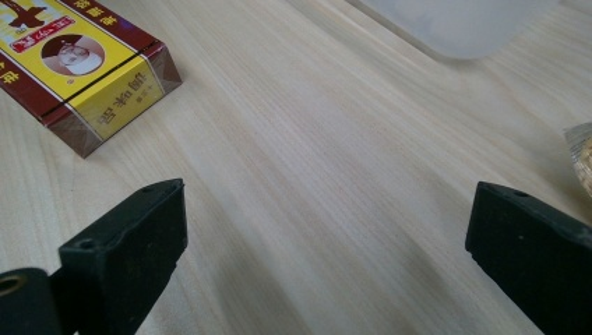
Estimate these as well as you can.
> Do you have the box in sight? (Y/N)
Y
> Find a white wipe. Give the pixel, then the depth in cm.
not in view
